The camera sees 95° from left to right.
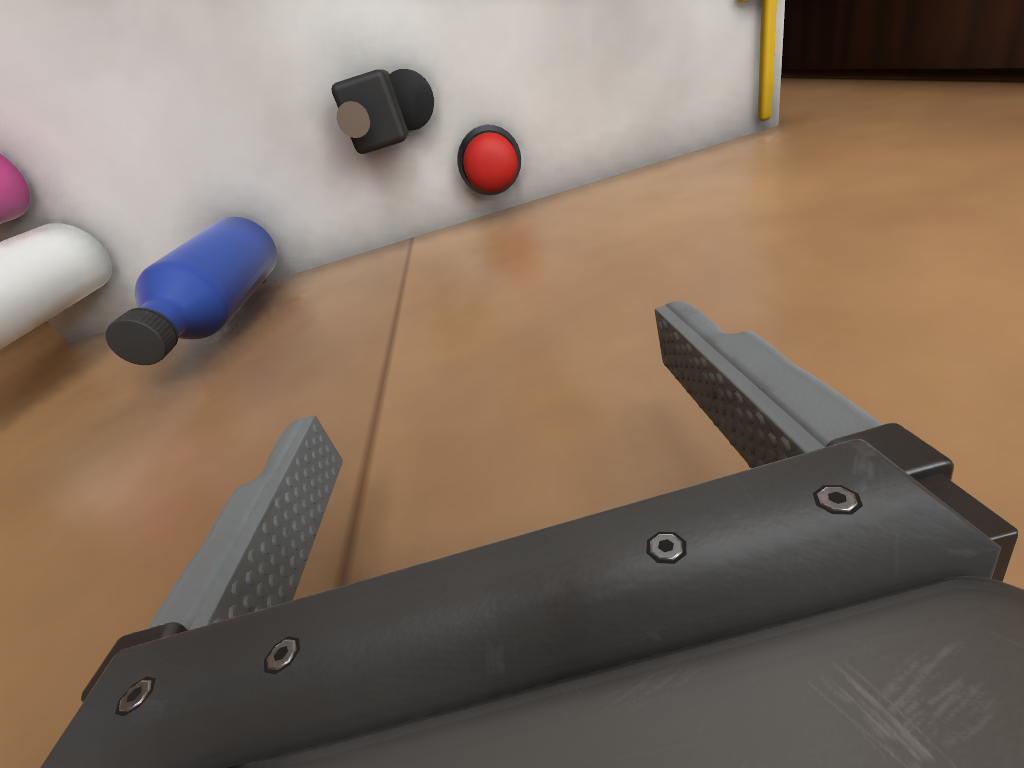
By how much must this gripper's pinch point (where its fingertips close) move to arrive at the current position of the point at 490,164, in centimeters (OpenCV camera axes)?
(-1.3, -20.9, 29.4)

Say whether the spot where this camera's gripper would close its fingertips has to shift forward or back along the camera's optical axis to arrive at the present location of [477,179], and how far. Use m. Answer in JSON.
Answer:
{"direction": "forward", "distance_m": 0.302}

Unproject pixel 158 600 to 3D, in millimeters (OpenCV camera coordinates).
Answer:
(-136, 83, 181)

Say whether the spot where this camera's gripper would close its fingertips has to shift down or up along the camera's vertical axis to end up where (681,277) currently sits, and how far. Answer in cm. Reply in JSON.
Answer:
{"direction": "up", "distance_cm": 6.4}

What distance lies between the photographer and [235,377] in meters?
0.332

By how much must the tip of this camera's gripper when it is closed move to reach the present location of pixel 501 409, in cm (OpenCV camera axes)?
(0.2, 1.1, 6.9)

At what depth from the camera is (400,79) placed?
416 millimetres

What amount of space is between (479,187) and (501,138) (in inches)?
1.89

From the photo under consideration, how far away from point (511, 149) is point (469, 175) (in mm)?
46

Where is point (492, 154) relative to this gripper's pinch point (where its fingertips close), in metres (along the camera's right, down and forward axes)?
(-0.011, -0.216, 0.289)

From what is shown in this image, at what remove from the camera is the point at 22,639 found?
0.601ft

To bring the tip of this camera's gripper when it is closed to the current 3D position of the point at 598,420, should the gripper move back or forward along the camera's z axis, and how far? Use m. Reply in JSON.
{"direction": "forward", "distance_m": 0.046}

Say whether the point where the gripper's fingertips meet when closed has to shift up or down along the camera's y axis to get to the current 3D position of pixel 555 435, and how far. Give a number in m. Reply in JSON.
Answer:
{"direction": "down", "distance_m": 0.020}

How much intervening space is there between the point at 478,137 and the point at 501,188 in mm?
49

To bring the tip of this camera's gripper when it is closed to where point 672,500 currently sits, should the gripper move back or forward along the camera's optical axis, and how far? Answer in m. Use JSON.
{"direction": "back", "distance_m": 0.090}

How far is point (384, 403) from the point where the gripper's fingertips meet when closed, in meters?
0.118

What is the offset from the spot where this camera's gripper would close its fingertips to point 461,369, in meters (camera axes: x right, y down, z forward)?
(-0.021, -0.009, 0.108)

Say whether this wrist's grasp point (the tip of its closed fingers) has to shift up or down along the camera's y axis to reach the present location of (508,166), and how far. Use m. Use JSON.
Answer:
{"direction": "up", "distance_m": 0.209}

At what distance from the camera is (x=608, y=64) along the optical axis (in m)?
0.442

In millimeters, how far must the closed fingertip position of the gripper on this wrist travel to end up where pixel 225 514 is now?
79
